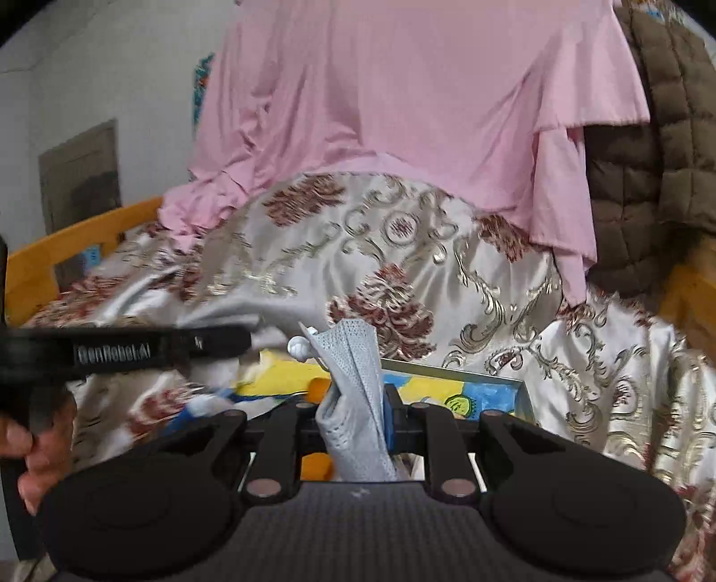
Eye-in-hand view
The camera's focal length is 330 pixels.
> Can you tell me whether the surface at column 306, row 276 or the surface at column 370, row 157 is closer to the camera? Answer in a sentence.
Checking the surface at column 306, row 276 against the surface at column 370, row 157, the one with less depth is the surface at column 306, row 276.
> Where in the image can you see the floral satin bedspread?
column 402, row 251
> Taking 90 cm as the threshold, is the shallow tray located at column 474, row 378 beyond it from the camera? (yes/no)
no
> Where along the depth axis is the surface at column 638, row 222, counting from the camera? Answer in a sentence.
The distance between the lens and the surface at column 638, row 222 is 42.7 cm.
